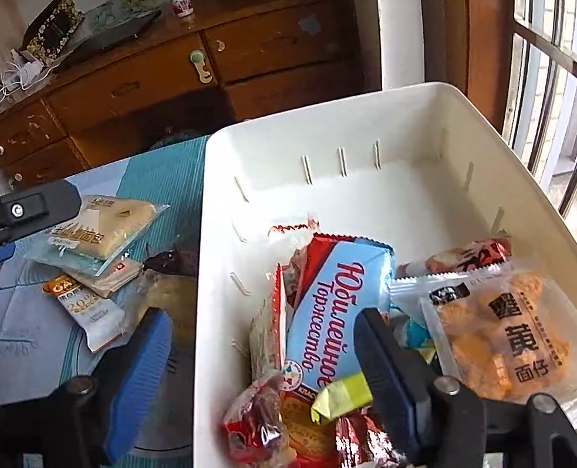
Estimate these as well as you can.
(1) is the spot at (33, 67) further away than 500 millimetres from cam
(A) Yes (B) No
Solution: (A) Yes
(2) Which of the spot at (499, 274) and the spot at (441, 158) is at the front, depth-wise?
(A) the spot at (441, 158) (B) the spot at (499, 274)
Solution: (B) the spot at (499, 274)
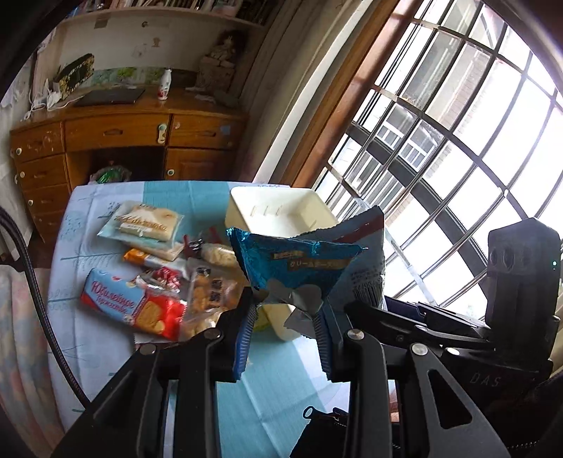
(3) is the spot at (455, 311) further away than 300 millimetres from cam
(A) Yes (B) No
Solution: (A) Yes
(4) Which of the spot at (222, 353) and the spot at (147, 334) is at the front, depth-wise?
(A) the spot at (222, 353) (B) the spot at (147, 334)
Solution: (A) the spot at (222, 353)
